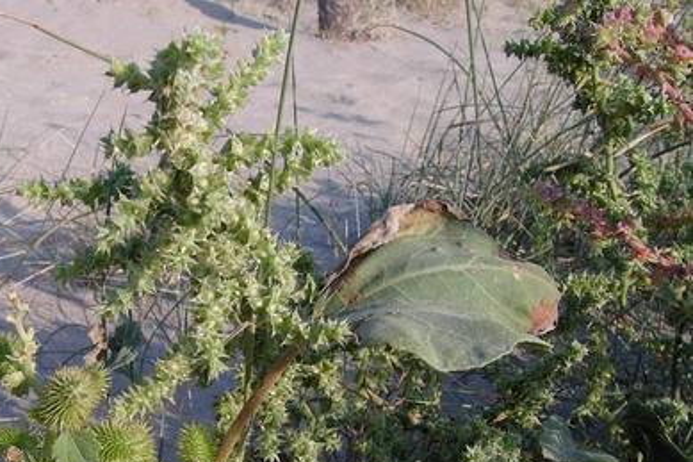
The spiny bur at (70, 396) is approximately 1.8 centimetres in width.
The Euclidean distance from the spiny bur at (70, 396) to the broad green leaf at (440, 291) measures 13.0 centimetres.
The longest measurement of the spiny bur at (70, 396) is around 2.7 centimetres.
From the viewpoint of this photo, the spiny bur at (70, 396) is 45.9 centimetres away.
